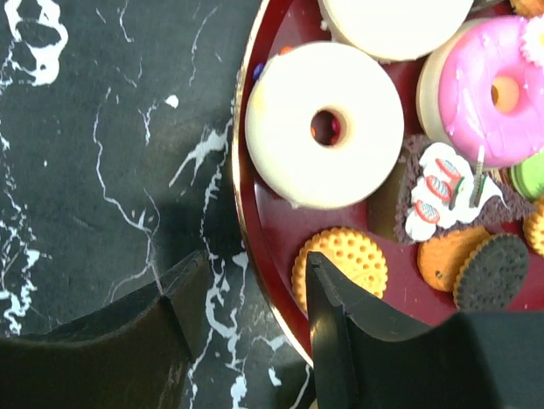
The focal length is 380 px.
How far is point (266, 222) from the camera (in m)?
0.19
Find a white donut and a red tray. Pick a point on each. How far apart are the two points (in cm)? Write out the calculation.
White donut: pixel (324, 78), depth ≈ 15.3 cm
Red tray: pixel (277, 227), depth ≈ 18.8 cm
Offset across the image ≈ 6.4 cm
Depth offset = 18.8 − 15.3 = 3.5 cm
Distance = √(offset across the image² + depth offset²) = √(6.4² + 3.5²) = 7.3 cm
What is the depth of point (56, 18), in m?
0.16
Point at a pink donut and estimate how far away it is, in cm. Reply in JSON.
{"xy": [485, 65], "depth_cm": 15.9}
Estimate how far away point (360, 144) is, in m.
0.16
